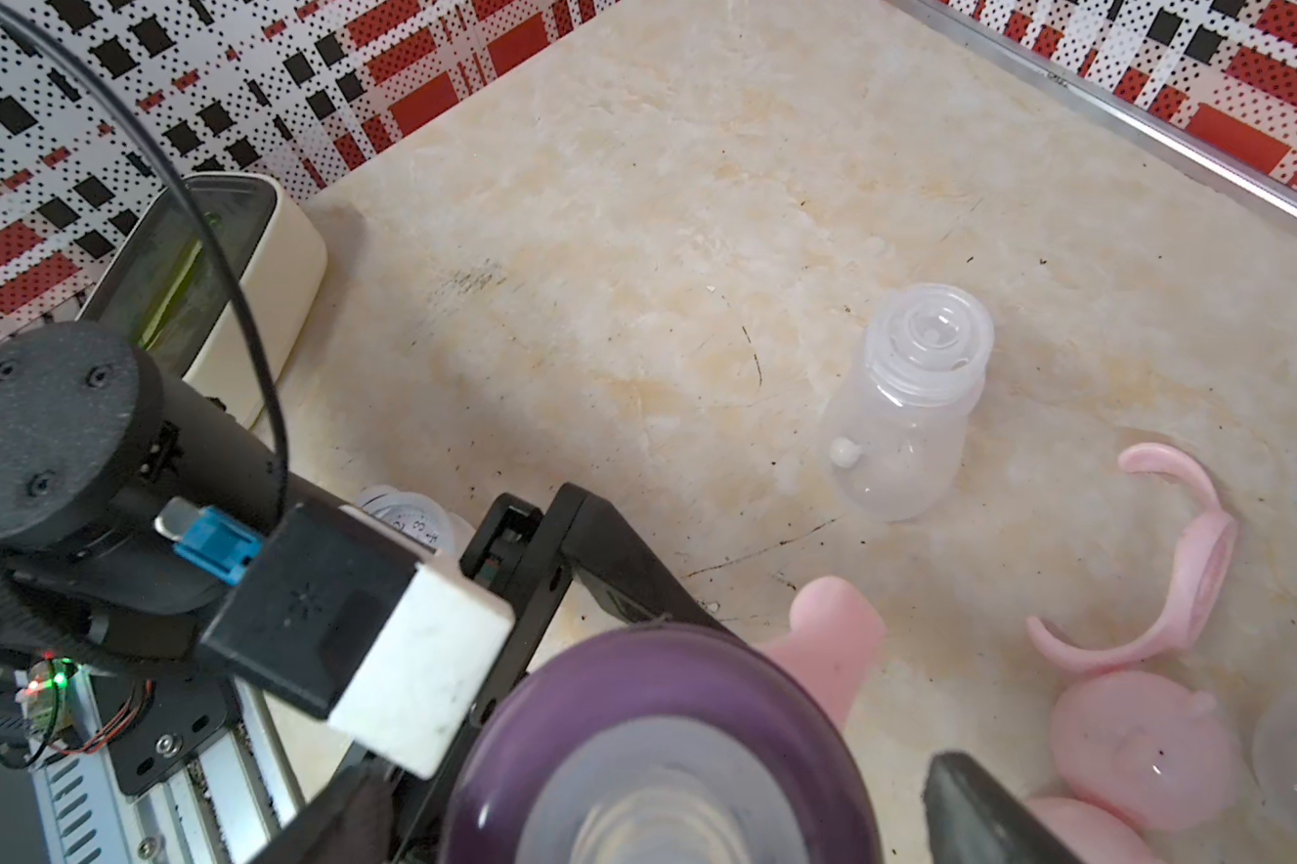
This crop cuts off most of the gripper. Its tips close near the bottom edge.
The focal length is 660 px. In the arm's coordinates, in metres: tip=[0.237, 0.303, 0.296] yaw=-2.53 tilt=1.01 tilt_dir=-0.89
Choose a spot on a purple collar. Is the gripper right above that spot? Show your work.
Purple collar: pixel (667, 667)
Spot straight below the gripper: (652, 817)
Error right in the picture ≈ 0.003 m
Error up in the picture ≈ 0.019 m
Picture right, in the arm's axes = (cos(yaw), sin(yaw)) = (cos(-2.53), sin(-2.53)) = (-0.819, -0.574)
Picture up, in the arm's axes = (-sin(yaw), cos(yaw)) = (0.574, -0.819)
Move = error right · picture right + error up · picture up = 0.003 · (-0.819, -0.574) + 0.019 · (0.574, -0.819) = (0.008, -0.017) m
Goal = tip + move = (0.237, 0.303) + (0.008, -0.017) = (0.245, 0.286) m
Length of the move = √(0.008² + (-0.017)²) = 0.019 m
Lined up (within 0.02 m)? 0.019 < 0.02, so yes
